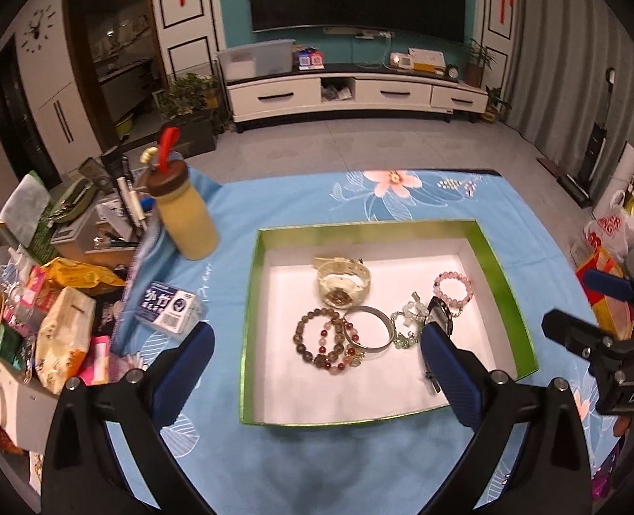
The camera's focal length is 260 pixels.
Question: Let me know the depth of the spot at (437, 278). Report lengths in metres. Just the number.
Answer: 0.31

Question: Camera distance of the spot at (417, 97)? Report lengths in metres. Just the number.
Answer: 1.51

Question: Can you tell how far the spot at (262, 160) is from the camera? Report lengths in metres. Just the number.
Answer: 1.36

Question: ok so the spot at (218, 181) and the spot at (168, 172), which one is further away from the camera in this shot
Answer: spot at (218, 181)

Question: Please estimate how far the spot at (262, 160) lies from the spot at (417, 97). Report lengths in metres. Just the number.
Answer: 1.24

